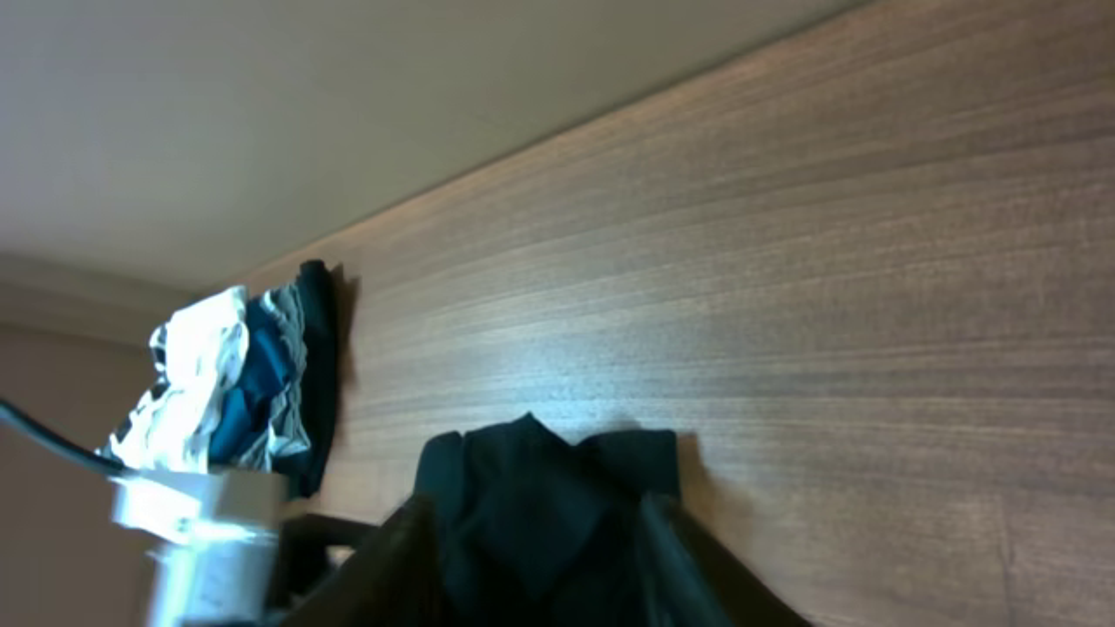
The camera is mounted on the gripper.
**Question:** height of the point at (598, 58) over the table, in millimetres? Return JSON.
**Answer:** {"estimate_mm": 62}

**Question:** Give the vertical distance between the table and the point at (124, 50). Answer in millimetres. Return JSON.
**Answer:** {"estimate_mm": 276}

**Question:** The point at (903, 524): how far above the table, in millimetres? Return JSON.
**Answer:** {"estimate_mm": 0}

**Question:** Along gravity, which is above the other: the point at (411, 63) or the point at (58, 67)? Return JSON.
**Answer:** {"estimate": "point at (58, 67)"}

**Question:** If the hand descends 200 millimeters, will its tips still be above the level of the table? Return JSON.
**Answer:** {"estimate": true}

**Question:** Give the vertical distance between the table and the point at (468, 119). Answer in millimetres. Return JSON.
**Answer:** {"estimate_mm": 68}

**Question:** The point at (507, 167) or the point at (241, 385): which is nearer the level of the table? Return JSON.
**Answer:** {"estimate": "point at (507, 167)"}

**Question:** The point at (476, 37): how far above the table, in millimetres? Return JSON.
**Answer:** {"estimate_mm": 132}

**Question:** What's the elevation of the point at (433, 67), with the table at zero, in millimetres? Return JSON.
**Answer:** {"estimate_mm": 130}

